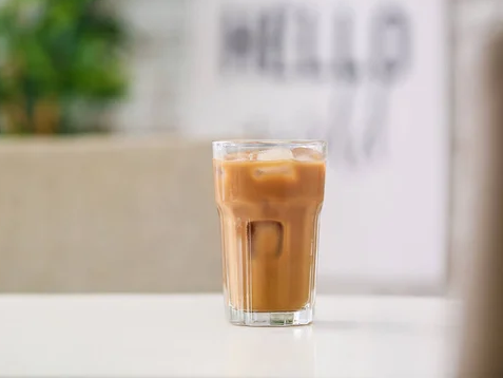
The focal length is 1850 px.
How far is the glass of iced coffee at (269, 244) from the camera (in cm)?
140.4
